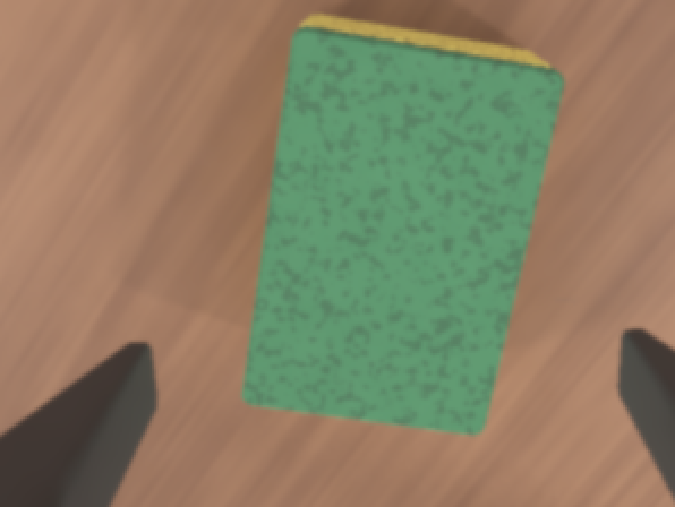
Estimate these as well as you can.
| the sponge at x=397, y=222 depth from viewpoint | 19cm |
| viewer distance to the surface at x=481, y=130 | 18cm |
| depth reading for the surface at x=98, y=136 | 22cm |
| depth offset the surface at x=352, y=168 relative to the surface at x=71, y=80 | -3cm |
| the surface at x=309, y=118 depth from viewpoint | 18cm |
